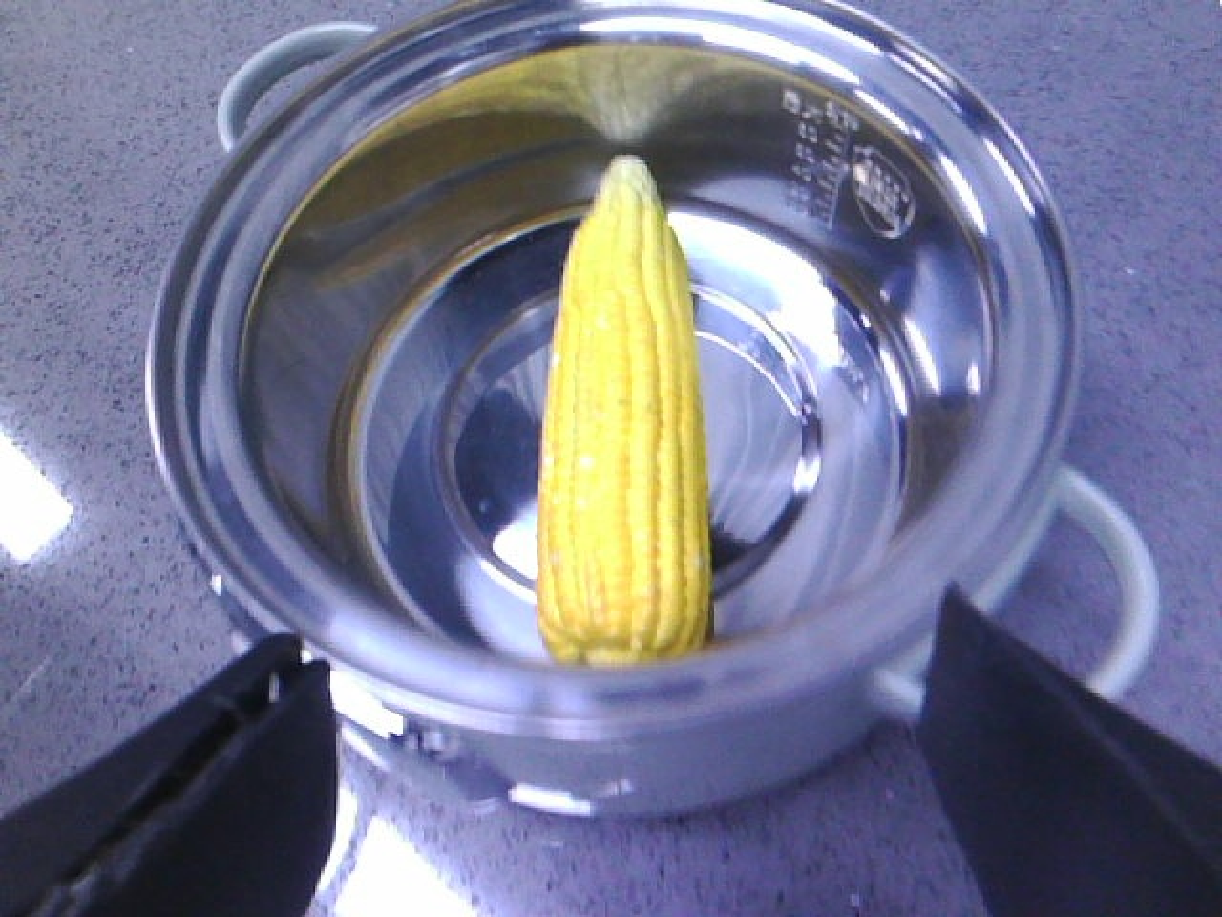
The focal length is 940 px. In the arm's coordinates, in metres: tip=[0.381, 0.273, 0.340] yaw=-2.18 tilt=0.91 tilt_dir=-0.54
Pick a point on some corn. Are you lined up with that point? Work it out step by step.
Corn: at (625, 574)
Going straight down, the gripper lands at: (687, 888)
Error right in the image ≈ -0.010 m
Error up in the image ≈ 0.065 m
Image right, in the arm's axes = (cos(yaw), sin(yaw)) = (cos(-2.18), sin(-2.18)) = (-0.572, -0.820)
Image up, in the arm's axes = (-sin(yaw), cos(yaw)) = (0.820, -0.572)
Move = error right × image right + error up × image up = -0.010 × (-0.572, -0.820) + 0.065 × (0.820, -0.572) = (0.059, -0.029) m
Goal = tip + move = (0.381, 0.273) + (0.059, -0.029) = (0.440, 0.244) m
Length of the move = √(0.059² + (-0.029)²) = 0.066 m
Lined up (within 0.02 m)? 0.066 ≥ 0.02, so no
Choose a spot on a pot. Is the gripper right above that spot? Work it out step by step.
Pot: at (358, 304)
Going straight down, the gripper lands at: (687, 888)
Error right in the image ≈ -0.094 m
Error up in the image ≈ 0.163 m
Image right, in the arm's axes = (cos(yaw), sin(yaw)) = (cos(-2.18), sin(-2.18)) = (-0.572, -0.820)
Image up, in the arm's axes = (-sin(yaw), cos(yaw)) = (0.820, -0.572)
Move = error right × image right + error up × image up = -0.094 × (-0.572, -0.820) + 0.163 × (0.820, -0.572) = (0.187, -0.016) m
Goal = tip + move = (0.381, 0.273) + (0.187, -0.016) = (0.568, 0.257) m
Length of the move = √(0.187² + (-0.016)²) = 0.188 m
Lined up (within 0.02 m)? 0.188 ≥ 0.02, so no
